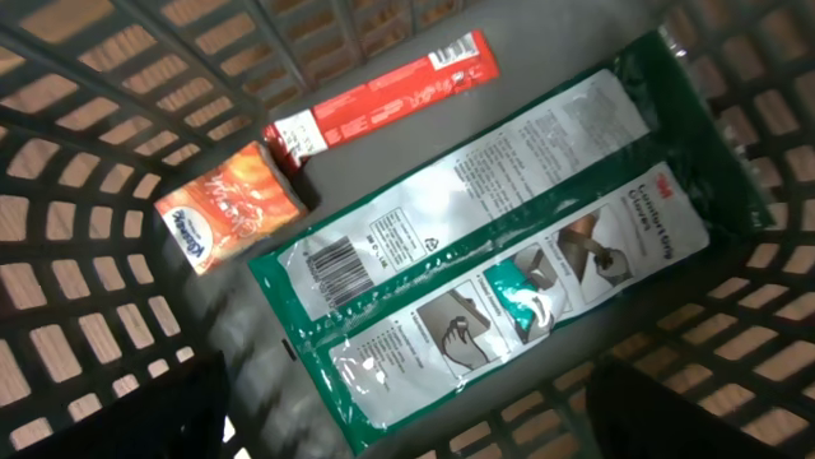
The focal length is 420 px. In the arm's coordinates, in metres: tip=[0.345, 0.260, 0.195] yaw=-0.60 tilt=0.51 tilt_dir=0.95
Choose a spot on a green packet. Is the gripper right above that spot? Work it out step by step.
Green packet: pixel (511, 242)
Spot straight below the gripper: (405, 297)
Offset right in the picture ≈ 0.066 m
Offset up in the picture ≈ 0.034 m
Picture right, in the arm's axes = (cos(yaw), sin(yaw)) = (cos(-0.60), sin(-0.60)) = (0.825, -0.565)
Picture up, in the arm's axes = (-sin(yaw), cos(yaw)) = (0.565, 0.825)
Move = offset right × picture right + offset up × picture up = 0.066 × (0.825, -0.565) + 0.034 × (0.565, 0.825) = (0.074, -0.009) m
New position = tip + move = (0.345, 0.260) + (0.074, -0.009) = (0.419, 0.251) m
Distance to move = √(0.074² + (-0.009)²) = 0.075 m
Lined up (within 0.02 m)? 0.075 ≥ 0.02, so no
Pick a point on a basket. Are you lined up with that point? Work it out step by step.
Basket: pixel (381, 145)
Spot straight below the gripper: (405, 297)
Offset right in the picture ≈ -0.016 m
Offset up in the picture ≈ 0.097 m
Picture right, in the arm's axes = (cos(yaw), sin(yaw)) = (cos(-0.60), sin(-0.60)) = (0.825, -0.565)
Picture up, in the arm's axes = (-sin(yaw), cos(yaw)) = (0.565, 0.825)
Move = offset right × picture right + offset up × picture up = -0.016 × (0.825, -0.565) + 0.097 × (0.565, 0.825) = (0.042, 0.089) m
New position = tip + move = (0.345, 0.260) + (0.042, 0.089) = (0.387, 0.349) m
Distance to move = √(0.042² + 0.089²) = 0.098 m
Lined up (within 0.02 m)? 0.098 ≥ 0.02, so no
